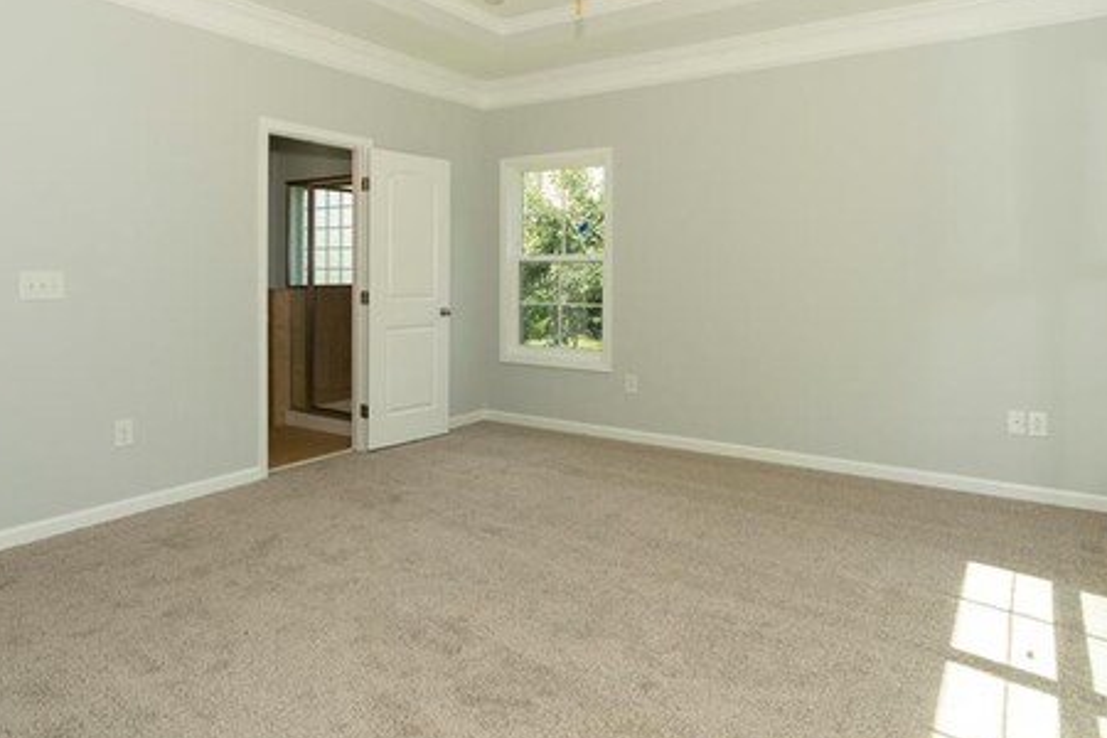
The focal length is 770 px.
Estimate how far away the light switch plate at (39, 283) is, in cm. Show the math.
Endpoints: (18, 285), (66, 285)
Physical size ≈ 21.7 cm
Apparent size = 66 - 18 = 48 px
Depth = focal length × physical size / apparent size = 770 × 21.7 / 48 = 348.1 cm
